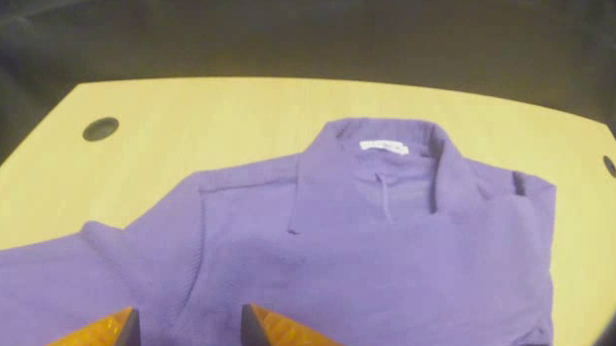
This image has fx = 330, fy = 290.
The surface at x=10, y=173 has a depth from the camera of 273 mm.
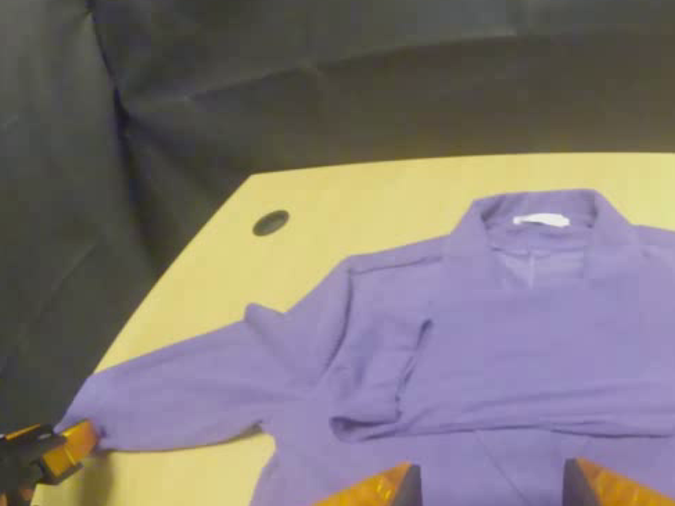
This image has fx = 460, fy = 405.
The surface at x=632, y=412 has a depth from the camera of 204 mm.
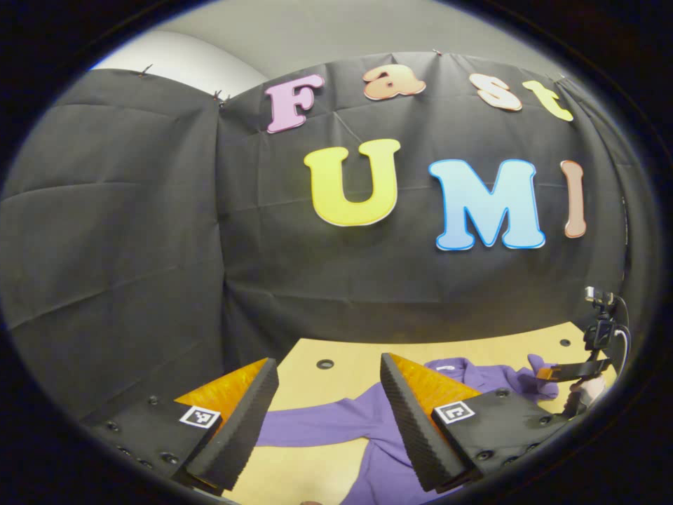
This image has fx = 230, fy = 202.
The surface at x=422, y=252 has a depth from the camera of 680 mm.
